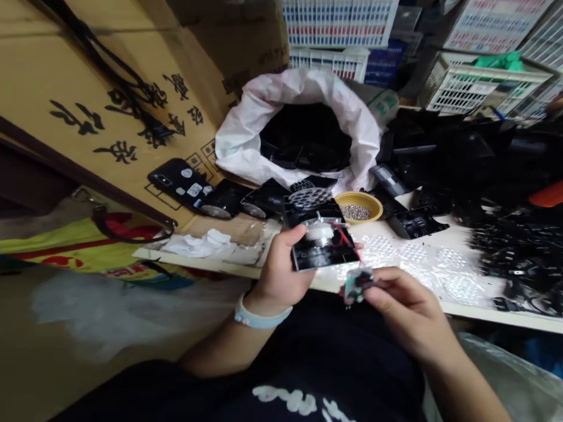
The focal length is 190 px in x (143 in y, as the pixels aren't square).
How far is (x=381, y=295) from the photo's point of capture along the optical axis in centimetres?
16.0

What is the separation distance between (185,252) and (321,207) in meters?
0.278

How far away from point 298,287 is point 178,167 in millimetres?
324

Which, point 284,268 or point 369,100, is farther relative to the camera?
point 369,100

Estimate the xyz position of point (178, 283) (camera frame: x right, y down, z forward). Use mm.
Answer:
(-438, 422, 921)

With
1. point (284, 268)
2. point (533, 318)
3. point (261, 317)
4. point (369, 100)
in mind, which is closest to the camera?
point (284, 268)

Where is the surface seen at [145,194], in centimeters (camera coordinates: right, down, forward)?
(-20.5, -3.3, 33.3)

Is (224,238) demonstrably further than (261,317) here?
Yes

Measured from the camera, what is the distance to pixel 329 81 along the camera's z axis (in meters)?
0.292

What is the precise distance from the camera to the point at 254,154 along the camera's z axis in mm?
425

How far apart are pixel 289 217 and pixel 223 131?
0.333 metres

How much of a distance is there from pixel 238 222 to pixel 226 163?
17.5 centimetres

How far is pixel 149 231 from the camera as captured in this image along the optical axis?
0.535 m

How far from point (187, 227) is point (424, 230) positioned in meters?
0.495

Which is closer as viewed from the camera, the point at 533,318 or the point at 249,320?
the point at 249,320

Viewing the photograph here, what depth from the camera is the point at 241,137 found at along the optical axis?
1.351ft

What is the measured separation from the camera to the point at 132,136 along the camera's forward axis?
289 mm

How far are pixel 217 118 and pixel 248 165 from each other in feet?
0.476

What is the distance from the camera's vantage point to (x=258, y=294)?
0.637ft

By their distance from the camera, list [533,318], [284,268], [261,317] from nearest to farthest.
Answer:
[284,268] → [261,317] → [533,318]

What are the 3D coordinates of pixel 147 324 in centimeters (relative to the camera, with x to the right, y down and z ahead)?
(-51.1, 59.4, 85.2)

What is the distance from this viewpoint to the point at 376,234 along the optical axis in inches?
14.61

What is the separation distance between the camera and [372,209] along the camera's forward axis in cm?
38.2
